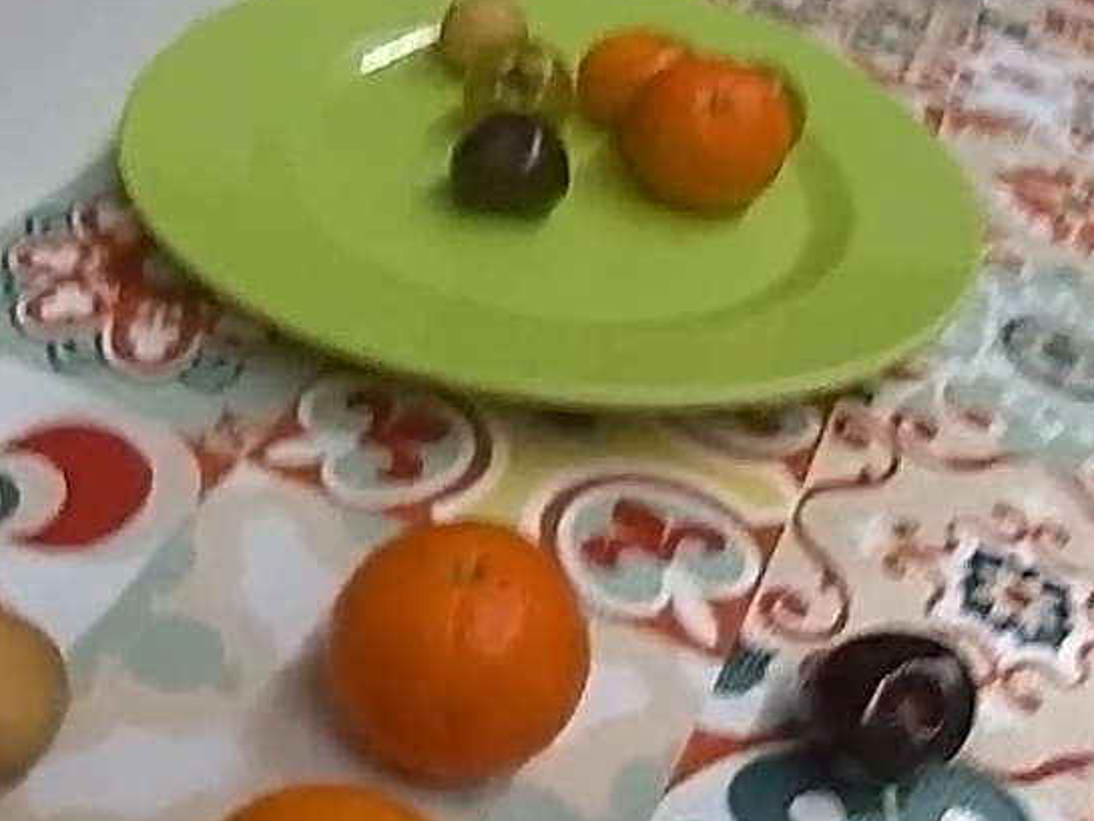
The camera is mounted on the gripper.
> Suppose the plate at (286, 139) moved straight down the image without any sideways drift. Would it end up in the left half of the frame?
yes
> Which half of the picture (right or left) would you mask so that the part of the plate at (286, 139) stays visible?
right
